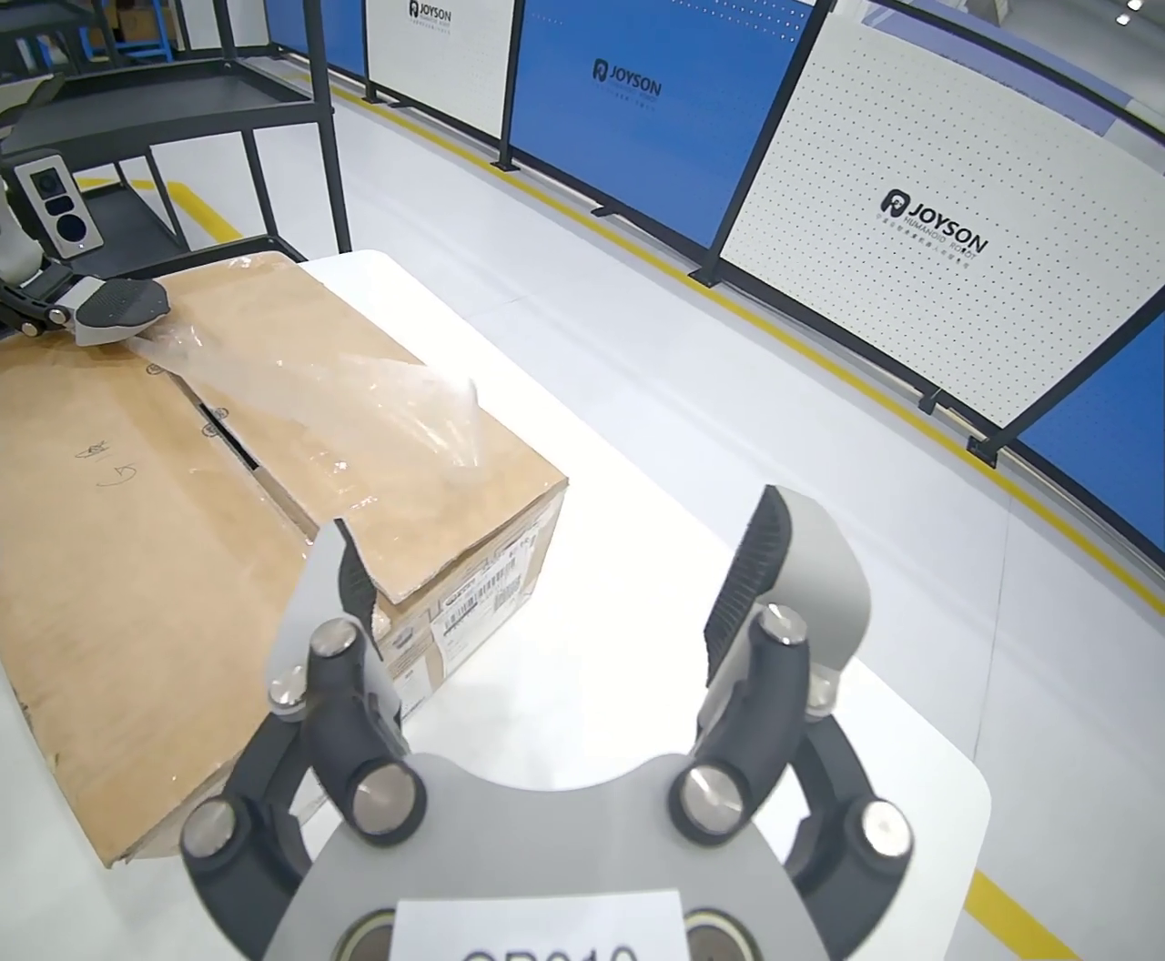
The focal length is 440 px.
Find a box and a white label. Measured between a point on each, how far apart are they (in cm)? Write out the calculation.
Box: at (151, 551), depth: about 18.6 cm
White label: at (641, 925), depth: about 5.1 cm
Difference in the image plane: about 19.3 cm
Depth difference = 18.6 - 5.1 = 13.5 cm
Distance = sqrt(difference in the image plane^2 + depth difference^2) = sqrt(19.3^2 + 13.5^2) = 23.6 cm
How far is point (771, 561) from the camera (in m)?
0.087
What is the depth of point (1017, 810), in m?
0.926
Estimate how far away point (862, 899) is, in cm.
6.0
